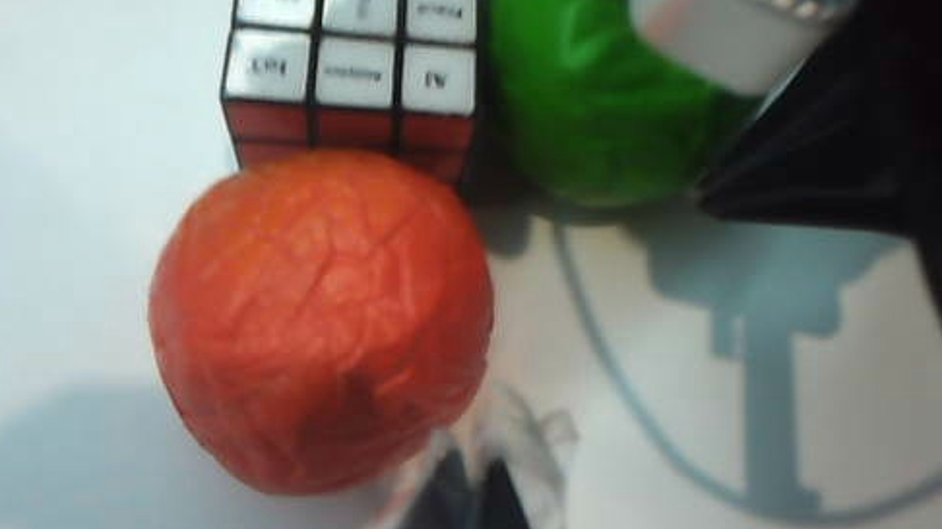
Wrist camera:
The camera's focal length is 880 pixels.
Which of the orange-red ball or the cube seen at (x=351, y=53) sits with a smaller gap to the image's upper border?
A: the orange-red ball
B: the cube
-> B
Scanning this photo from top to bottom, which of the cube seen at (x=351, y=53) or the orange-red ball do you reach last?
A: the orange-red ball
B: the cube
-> A
